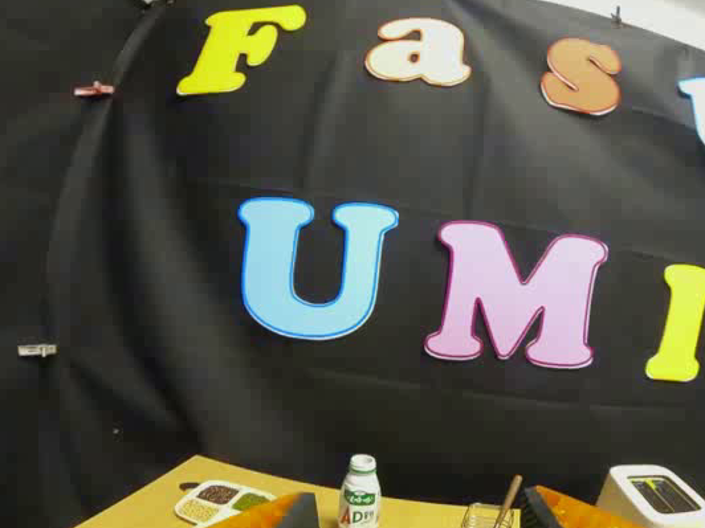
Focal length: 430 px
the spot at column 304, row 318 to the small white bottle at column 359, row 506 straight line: 423 mm
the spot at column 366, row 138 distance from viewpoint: 871 mm
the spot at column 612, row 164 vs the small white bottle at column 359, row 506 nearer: the small white bottle at column 359, row 506
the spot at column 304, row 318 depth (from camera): 833 mm
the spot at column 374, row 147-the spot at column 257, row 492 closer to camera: the spot at column 257, row 492
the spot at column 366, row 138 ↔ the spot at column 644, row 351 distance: 784 mm
